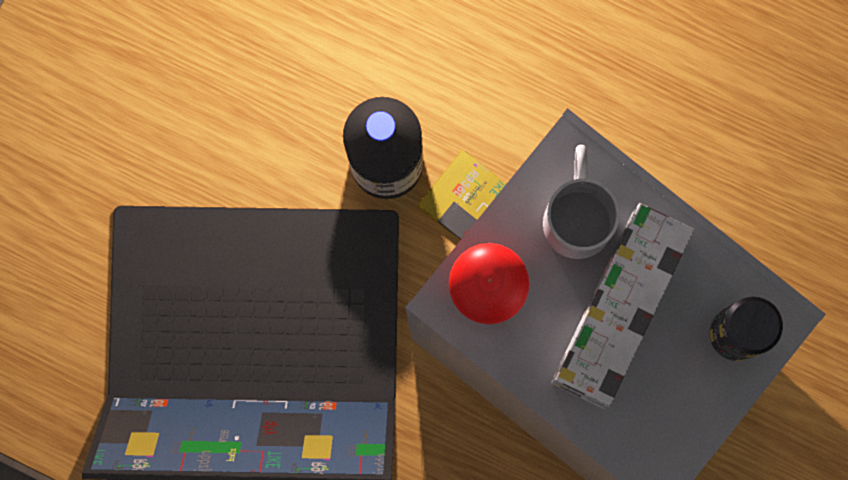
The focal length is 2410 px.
the box at x=461, y=194 camera range	2.86 m.
the laptop at x=250, y=345 camera range	2.86 m.
pixel x=366, y=176 camera range	2.70 m.
pixel x=493, y=284 camera range	2.26 m.
the bottle at x=384, y=147 camera range	2.61 m.
